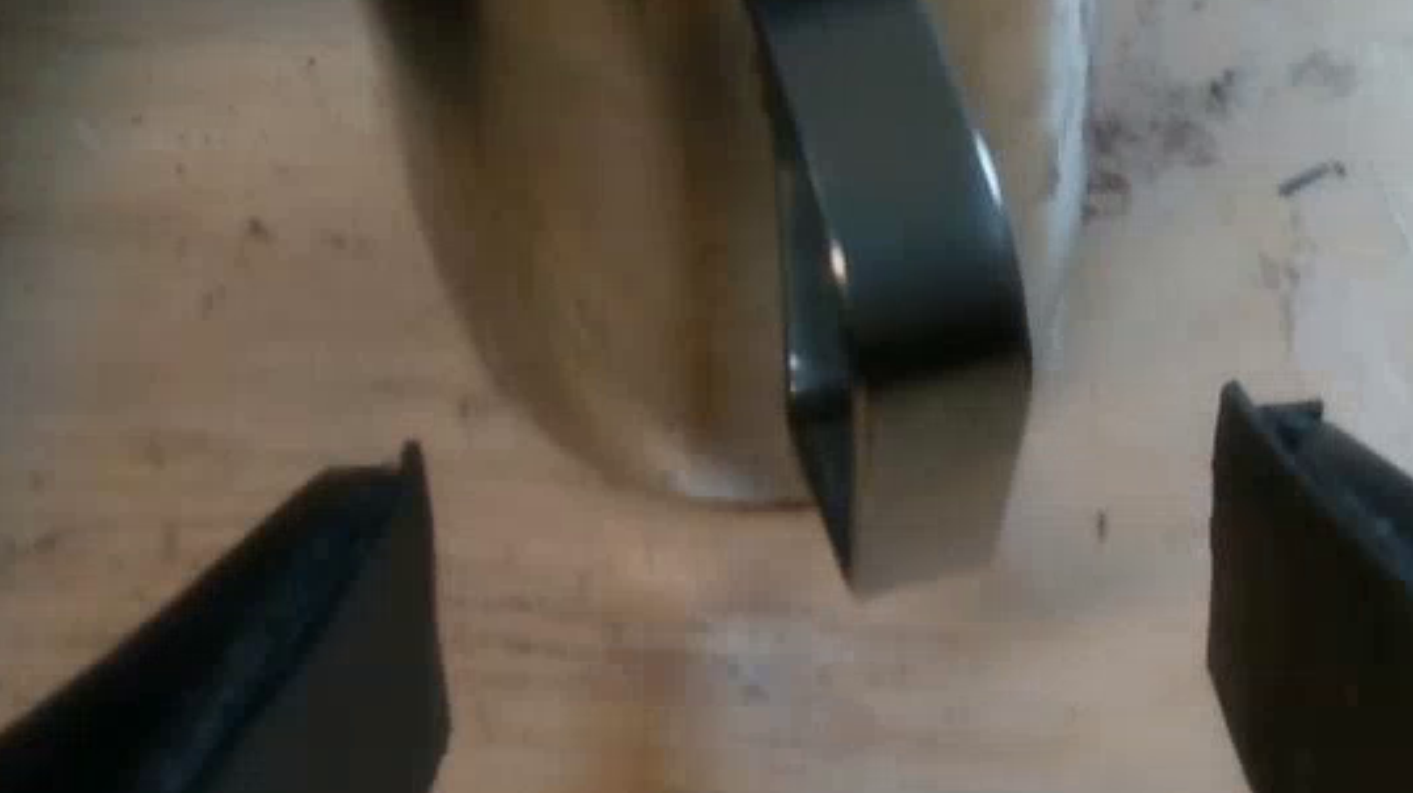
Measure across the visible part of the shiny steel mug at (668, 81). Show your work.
Actual size ≈ 6.9 cm
Opposite edges: (395, 81), (1086, 81)
Apparent size = 1086 - 395 = 691 px
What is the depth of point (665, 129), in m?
0.134
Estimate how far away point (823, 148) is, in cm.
11.2
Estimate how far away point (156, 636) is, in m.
0.087
